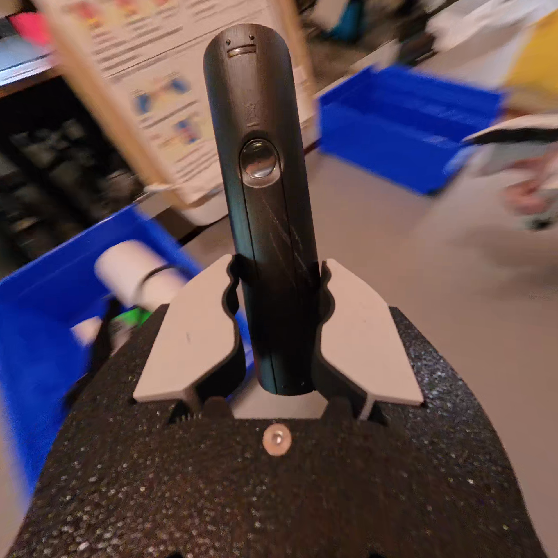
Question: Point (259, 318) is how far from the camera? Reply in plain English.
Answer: The distance between the lens and point (259, 318) is 4.9in.

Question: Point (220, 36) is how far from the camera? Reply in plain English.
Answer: The distance between the lens and point (220, 36) is 4.0in.

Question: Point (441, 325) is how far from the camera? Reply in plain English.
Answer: The distance between the lens and point (441, 325) is 12.7in.

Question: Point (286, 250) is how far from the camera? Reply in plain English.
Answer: The distance between the lens and point (286, 250) is 4.5in.

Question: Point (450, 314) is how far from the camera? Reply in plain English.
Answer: The distance between the lens and point (450, 314) is 13.0in.

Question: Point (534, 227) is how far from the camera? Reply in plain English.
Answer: The distance between the lens and point (534, 227) is 11.7in.

